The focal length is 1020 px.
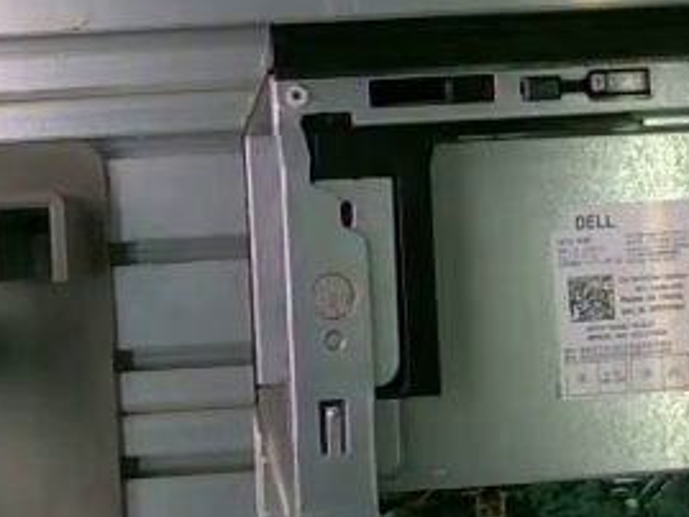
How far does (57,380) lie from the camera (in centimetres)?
36.7

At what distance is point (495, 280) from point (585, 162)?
0.108 feet

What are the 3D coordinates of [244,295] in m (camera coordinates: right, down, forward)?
(-0.038, 0.014, 0.379)

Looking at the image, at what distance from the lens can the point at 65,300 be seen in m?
0.366

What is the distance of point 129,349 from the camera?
37.4 cm

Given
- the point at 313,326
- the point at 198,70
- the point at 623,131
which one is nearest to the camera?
the point at 313,326

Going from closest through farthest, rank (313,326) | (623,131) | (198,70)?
(313,326) < (623,131) < (198,70)

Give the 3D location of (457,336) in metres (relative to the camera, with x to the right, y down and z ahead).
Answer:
(0.024, 0.017, 0.227)

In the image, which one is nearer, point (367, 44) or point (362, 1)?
point (367, 44)

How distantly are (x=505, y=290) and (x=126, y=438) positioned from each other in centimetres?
19.7

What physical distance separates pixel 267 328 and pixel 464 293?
0.155 meters

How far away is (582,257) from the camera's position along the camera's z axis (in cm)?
23.0

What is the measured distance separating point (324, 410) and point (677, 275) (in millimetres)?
86

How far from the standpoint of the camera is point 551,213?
0.229 m

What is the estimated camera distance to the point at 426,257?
0.214 metres

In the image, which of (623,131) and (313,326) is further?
(623,131)

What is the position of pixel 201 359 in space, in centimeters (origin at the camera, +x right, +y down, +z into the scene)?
(-5.4, 3.7, 37.8)

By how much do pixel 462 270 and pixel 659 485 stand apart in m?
0.196

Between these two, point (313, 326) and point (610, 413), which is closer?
point (313, 326)

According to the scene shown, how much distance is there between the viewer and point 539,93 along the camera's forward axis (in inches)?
8.58

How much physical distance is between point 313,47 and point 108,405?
0.204 metres

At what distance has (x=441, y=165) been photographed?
8.85 inches

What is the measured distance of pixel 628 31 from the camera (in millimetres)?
219
